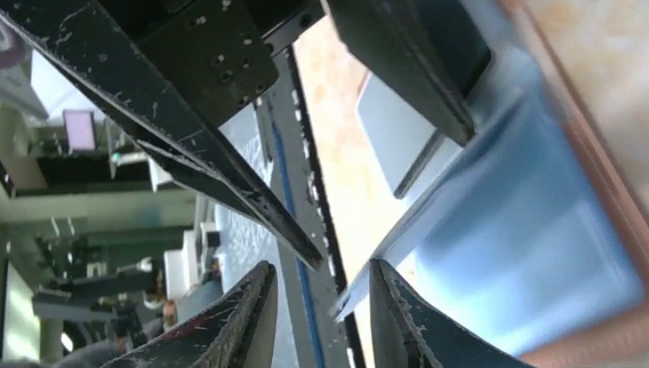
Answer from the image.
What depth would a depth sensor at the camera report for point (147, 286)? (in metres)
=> 1.105 m.
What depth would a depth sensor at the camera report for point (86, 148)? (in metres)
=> 3.841 m.
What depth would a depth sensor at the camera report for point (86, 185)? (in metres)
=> 5.310 m.
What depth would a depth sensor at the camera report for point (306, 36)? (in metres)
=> 0.358 m.
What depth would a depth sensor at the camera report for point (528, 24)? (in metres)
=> 0.148 m.
